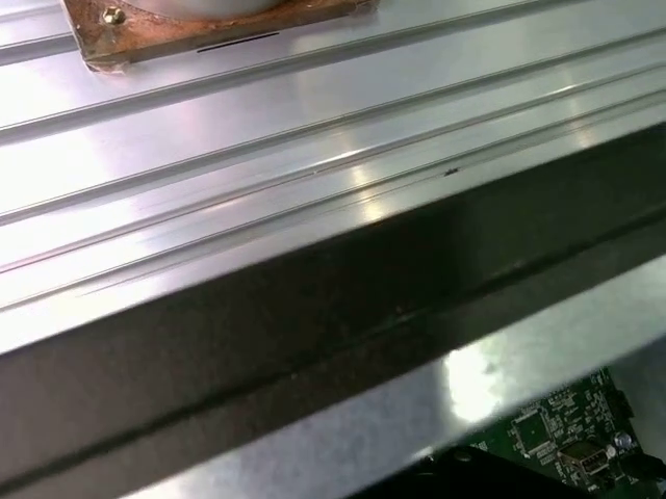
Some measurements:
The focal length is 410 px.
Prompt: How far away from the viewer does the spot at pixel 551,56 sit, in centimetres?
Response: 25.0 cm.

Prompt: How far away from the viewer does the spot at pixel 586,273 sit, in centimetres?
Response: 3.6 cm.

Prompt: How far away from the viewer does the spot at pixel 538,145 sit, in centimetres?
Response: 24.6 cm.

